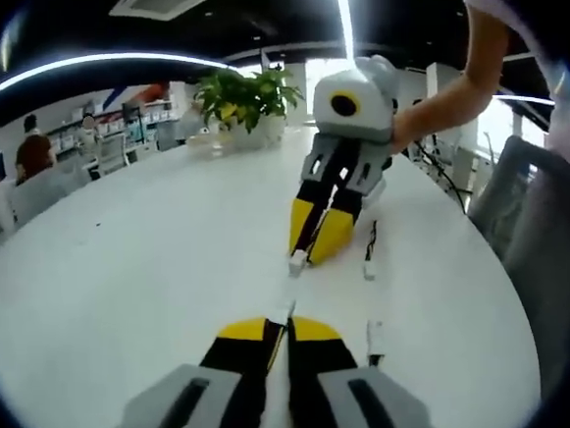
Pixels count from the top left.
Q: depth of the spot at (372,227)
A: 0.232 metres
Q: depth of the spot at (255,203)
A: 0.300 metres
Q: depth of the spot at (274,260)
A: 0.186 metres
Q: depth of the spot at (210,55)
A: 3.921 metres
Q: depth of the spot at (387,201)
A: 0.294 metres
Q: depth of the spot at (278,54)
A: 4.295 metres
